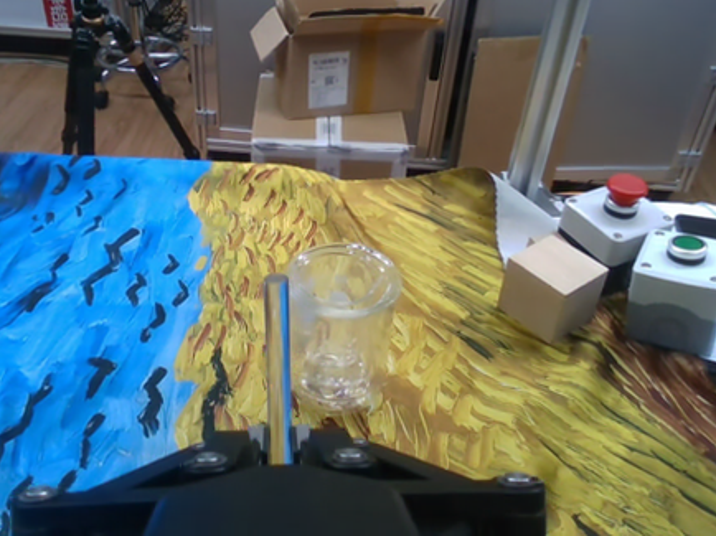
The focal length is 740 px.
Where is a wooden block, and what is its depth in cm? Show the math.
Pixel: (553, 277)
Edges: (508, 259), (592, 315)
Apparent size = sqrt((592 - 508)^2 + (315 - 259)^2) = 101 px
Real size ≈ 9.0 cm
Depth = focal length * real size / apparent size = 740 * 9.0 / 101 = 65.9 cm
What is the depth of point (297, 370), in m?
0.58
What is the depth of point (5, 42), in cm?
301.5
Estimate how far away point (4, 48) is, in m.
3.03
